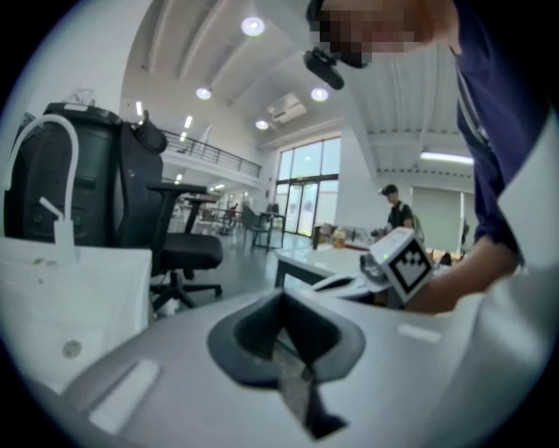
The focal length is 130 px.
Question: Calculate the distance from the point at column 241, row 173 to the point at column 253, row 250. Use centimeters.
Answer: ~507.6 cm

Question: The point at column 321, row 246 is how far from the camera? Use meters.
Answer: ~1.094 m

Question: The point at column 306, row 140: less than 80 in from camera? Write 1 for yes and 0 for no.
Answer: 0

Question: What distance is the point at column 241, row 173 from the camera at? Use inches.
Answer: ~243.8 in

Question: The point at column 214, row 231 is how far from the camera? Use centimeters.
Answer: ~383.0 cm

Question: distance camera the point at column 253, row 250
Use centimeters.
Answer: ~239.0 cm

